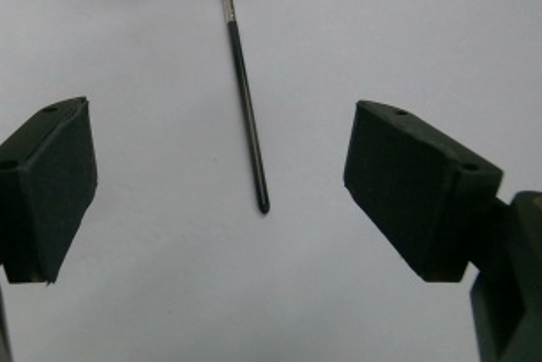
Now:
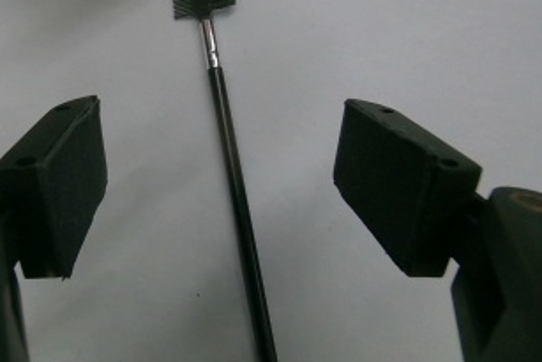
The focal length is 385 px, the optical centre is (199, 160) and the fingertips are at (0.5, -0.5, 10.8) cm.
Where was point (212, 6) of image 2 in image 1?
out of view
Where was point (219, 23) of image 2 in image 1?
[235, 0]
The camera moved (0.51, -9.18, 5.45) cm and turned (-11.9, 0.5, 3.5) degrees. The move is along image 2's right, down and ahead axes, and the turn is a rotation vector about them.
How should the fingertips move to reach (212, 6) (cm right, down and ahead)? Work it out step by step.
Match in image 1: out of view, so can't triangulate
Depth ≈ 15.6 cm
Right of the camera = (x − centre x) × depth ÷ focal length = (212 − 199) × 15.6 ÷ 385 = 0.5 cm
Down from the camera = (y − centre y) × depth ÷ focal length = (6 − 160) × 15.6 ÷ 385 = -6.2 cm
From the fingertips = (right, down, depth) − fingertips = (0.5, -6.2, 15.6) − (0.5, -0.5, 10.8) = (0.0, -5.7, 4.8) cm
Between the fingers? no
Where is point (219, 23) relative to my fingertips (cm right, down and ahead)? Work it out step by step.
Match in image 1: (235, 0)
Lens distortion: small
Corrected for the turn = (235, 0) rotated by (11.9, -0.5, -3.5) degrees = (222, -106)
Parallax in y = -106 − 23 = -129 px
Pixels from centre = -106 − 160 = -266 px
Depth = (focal length × move down − pixels from centre × move ahead) ÷ parallax = (385 × (-9.18) − (-266) × 5.45) ÷ (-129) = (-3534.3 − (-1449.7)) ÷ (-129) = -2084.6 ÷ (-129) = 16.2 cm
Right of the camera = (x − centre x) × depth ÷ focal length = (219 − 199) × 16.2 ÷ 385 = 0.8 cm
Down from the camera = (y − centre y) × depth ÷ focal length = (23 − 160) × 16.2 ÷ 385 = -5.8 cm
From the fingertips = (right, down, depth) − fingertips = (0.8, -5.8, 16.2) − (0.5, -0.5, 10.8) = (0.3, -5.3, 5.4) cm
Between the fingers? no
